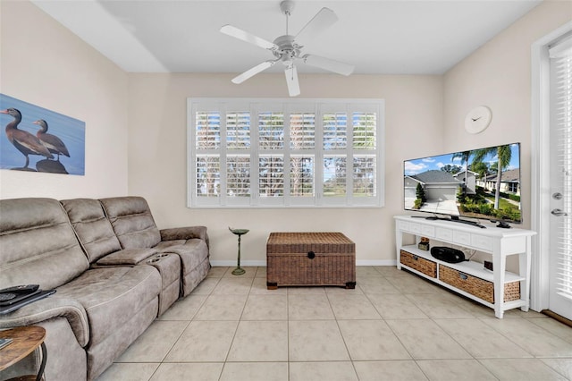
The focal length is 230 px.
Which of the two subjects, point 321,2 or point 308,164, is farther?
point 308,164

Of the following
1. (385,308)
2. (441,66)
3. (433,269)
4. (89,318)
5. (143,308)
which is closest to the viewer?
(89,318)

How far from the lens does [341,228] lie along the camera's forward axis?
346cm

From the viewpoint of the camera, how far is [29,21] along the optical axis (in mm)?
2068

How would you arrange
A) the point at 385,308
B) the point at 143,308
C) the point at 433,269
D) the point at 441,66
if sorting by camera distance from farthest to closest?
the point at 441,66
the point at 433,269
the point at 385,308
the point at 143,308

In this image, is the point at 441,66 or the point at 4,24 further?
the point at 441,66

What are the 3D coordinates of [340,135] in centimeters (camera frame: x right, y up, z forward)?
(80, 81, 343)

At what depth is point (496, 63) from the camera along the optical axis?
259 centimetres

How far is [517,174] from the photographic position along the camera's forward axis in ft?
6.93

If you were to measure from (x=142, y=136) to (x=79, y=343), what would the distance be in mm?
2843

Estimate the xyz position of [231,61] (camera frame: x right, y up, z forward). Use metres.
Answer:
(-0.73, 1.72, 3.07)

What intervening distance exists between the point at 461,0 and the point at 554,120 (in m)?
1.38

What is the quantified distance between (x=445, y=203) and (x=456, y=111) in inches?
55.9

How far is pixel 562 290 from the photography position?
2.04m

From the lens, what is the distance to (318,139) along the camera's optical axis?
11.2 feet

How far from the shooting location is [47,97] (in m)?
2.23

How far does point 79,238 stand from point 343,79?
3.70m

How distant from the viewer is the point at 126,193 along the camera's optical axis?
3.39 meters

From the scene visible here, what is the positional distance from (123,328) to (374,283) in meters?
2.53

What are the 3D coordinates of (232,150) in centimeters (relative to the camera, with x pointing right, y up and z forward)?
(-78, 58, 339)

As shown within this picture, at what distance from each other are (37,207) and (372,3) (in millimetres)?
3314

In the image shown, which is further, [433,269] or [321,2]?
[433,269]

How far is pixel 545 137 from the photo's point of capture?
2.14m
